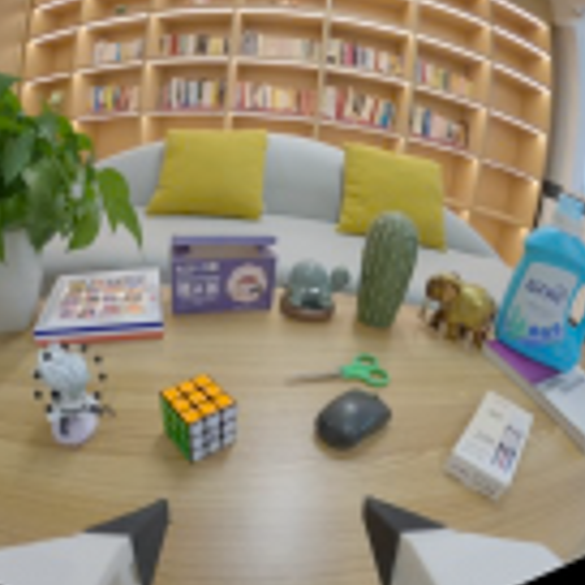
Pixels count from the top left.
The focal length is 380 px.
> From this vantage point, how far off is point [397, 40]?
I'd say 208.2cm.
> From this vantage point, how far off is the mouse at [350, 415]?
I'd say 36.3cm.
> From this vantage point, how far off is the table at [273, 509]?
I'd say 28.2cm.
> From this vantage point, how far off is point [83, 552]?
I'd say 7.0cm.
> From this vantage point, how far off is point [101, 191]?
I'd say 52.9cm.
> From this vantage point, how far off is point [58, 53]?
I'd say 207.1cm.
